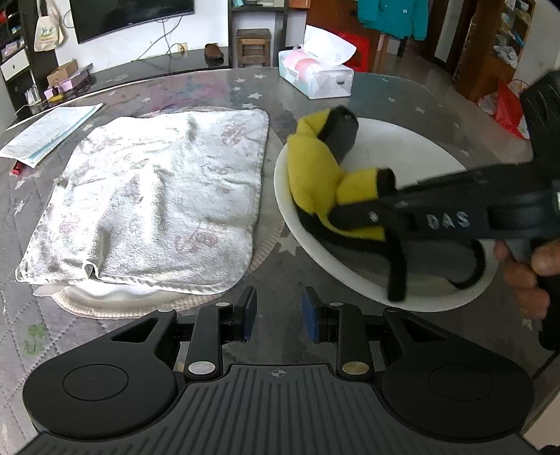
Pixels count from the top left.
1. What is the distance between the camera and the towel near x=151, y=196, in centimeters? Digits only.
23.9
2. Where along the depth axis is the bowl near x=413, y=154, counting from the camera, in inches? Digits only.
10.5
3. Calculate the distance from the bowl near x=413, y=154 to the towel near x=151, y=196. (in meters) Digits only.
0.292
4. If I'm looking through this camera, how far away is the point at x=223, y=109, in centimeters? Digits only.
35.4
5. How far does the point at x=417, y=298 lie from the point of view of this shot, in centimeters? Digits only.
15.5
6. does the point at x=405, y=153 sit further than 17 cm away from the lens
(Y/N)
Y
